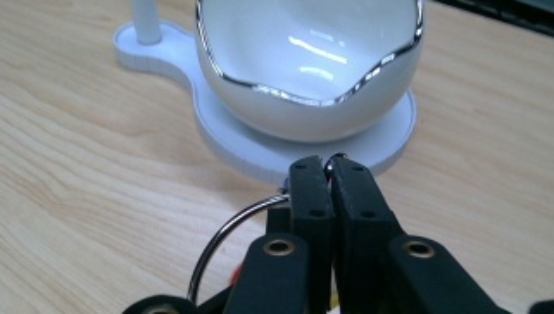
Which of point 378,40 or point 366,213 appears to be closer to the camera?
point 366,213

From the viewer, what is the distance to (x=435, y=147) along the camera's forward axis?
0.275 meters

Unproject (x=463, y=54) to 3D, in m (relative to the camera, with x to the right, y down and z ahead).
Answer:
(0.182, -0.100, 0.362)

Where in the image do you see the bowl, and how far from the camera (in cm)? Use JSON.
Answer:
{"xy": [309, 47], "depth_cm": 28.4}

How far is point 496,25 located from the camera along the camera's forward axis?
1.324 feet

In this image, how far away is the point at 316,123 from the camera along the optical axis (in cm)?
20.4

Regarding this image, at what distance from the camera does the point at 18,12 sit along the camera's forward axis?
371 mm

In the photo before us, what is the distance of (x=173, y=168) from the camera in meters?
0.251

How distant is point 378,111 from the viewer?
0.211 m

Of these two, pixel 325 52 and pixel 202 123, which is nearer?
pixel 202 123

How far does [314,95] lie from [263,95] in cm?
6.5

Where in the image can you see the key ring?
[226, 228]

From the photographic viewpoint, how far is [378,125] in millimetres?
267

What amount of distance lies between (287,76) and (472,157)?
148 millimetres

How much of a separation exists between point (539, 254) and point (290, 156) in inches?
6.50

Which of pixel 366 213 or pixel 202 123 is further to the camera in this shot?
pixel 202 123

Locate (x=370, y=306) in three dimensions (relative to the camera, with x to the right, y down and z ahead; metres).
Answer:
(0.020, 0.033, 0.079)

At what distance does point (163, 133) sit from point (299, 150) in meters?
0.099

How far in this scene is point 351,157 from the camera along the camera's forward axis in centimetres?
24.6
